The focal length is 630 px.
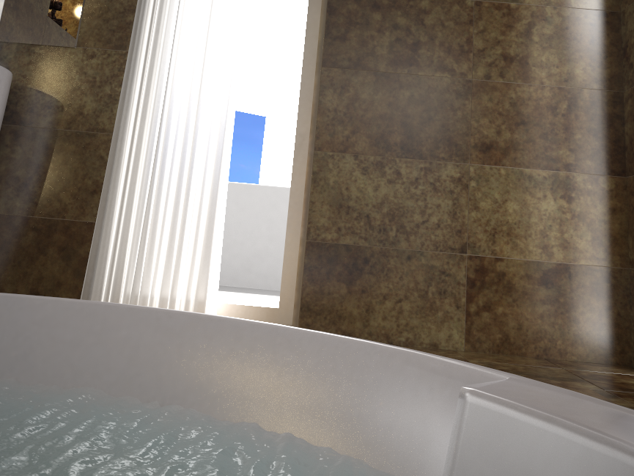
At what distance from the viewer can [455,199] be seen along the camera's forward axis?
8.44ft

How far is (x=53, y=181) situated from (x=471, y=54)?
1.80m

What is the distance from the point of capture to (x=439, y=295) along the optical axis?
2571 mm

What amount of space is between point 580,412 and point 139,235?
2098mm

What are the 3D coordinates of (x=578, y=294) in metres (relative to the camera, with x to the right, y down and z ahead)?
(1.01, 0.21, 2.56)

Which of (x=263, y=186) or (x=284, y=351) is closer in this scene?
(x=284, y=351)

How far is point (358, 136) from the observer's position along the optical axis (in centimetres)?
258

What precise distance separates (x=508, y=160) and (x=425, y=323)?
2.37 feet

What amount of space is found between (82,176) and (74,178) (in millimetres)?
33

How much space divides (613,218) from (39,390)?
2198 mm

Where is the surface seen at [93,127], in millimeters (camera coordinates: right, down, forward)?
(-922, -448, 2590)

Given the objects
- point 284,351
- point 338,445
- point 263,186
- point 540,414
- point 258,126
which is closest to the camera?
point 540,414

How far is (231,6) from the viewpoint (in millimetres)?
2581

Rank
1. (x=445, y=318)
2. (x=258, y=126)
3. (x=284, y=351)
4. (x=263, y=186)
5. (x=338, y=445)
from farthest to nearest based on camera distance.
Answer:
1. (x=258, y=126)
2. (x=263, y=186)
3. (x=445, y=318)
4. (x=284, y=351)
5. (x=338, y=445)

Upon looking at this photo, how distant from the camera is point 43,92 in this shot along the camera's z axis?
259 centimetres

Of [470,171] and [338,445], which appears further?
[470,171]

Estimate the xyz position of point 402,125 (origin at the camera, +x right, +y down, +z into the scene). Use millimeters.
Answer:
(351, -455, 2578)

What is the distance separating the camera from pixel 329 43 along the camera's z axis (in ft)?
8.47

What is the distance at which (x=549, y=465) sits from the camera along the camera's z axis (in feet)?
2.14

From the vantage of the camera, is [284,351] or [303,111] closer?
[284,351]

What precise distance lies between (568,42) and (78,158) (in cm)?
210

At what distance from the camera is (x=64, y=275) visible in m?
2.59

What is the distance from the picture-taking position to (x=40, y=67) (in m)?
2.60
